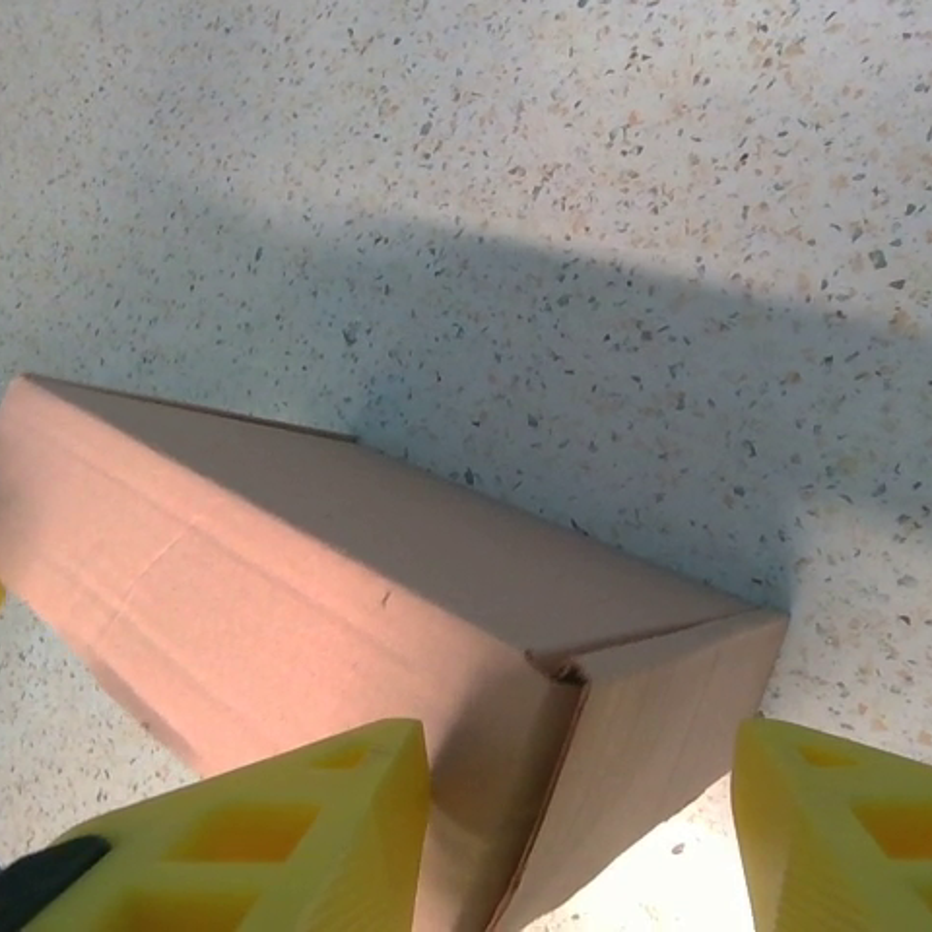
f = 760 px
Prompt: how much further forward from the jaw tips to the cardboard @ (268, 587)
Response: That'd be 2.8cm.

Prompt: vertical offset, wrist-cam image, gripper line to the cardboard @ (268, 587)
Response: A correction of 0.5cm up.

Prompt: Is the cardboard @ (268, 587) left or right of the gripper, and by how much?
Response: Around 4.7cm left.

